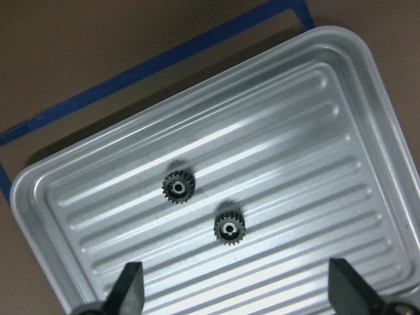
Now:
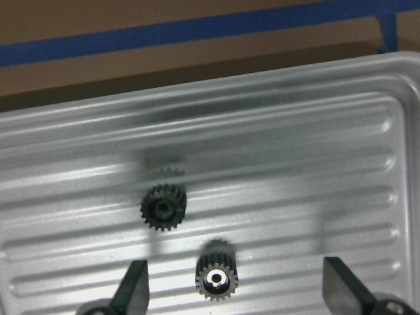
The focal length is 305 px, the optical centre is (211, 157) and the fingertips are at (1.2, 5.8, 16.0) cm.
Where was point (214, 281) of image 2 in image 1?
[229, 231]
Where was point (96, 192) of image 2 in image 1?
[132, 189]
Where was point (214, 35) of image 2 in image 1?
[180, 59]
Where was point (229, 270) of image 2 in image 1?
[235, 220]
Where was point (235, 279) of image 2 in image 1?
[242, 225]
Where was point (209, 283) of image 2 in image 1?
[225, 234]
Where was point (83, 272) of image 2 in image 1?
[138, 248]
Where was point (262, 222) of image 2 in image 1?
[252, 180]
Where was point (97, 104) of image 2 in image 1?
[116, 128]
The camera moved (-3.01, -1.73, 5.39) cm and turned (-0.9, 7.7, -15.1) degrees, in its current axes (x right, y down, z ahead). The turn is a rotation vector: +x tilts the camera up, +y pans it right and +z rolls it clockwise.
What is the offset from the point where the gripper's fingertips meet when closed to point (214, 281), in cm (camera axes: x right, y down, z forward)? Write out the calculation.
Match in image 1: (229, 231)
Lens distortion: small
Corrected for the turn = (229, 231) rotated by (0.9, -7.7, 15.1) degrees = (169, 223)
Shift in y = 223 - 281 = -58 px
Pixels from centre = 223 - 157 = 66 px
Depth = (focal length · move down - pixels from centre · move ahead) / shift = (305 · (-1.73) - 66 · 5.39) / (-58) = (-527.65 - 355.74) / (-58) = -883.39 / (-58) = 15.2 cm
Right of the camera = (x - centre x) · depth / focal length = (214 - 211) · 15.2 / 305 = 0.1 cm
Down from the camera = (y - centre y) · depth / focal length = (281 - 157) · 15.2 / 305 = 6.2 cm
From the fingertips = (right, down, depth) - fingertips = (0.1, 6.2, 15.2) - (1.2, 5.8, 16.0) = (-1.1, 0.4, -0.8) cm
Between the fingers? yes
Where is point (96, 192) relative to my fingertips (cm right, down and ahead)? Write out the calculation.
Match in image 1: (132, 189)
Lens distortion: small
Corrected for the turn = (132, 189) rotated by (0.9, -7.7, 15.1) degrees = (82, 157)
Shift in y = 157 - 192 = -35 px
Pixels from centre = 157 - 157 = 0 px
Depth = (focal length · move down - pixels from centre · move ahead) / shift = (305 · (-1.73) - 0 · 5.39) / (-35) = (-527.65 - 0) / (-35) = -527.65 / (-35) = 15.1 cm
Right of the camera = (x - centre x) · depth / focal length = (96 - 211) · 15.1 / 305 = -5.7 cm
Down from the camera = (y - centre y) · depth / focal length = (192 - 157) · 15.1 / 305 = 1.7 cm
From the fingertips = (right, down, depth) - fingertips = (-5.7, 1.7, 15.1) - (1.2, 5.8, 16.0) = (-6.9, -4.1, -0.9) cm
Between the fingers? no
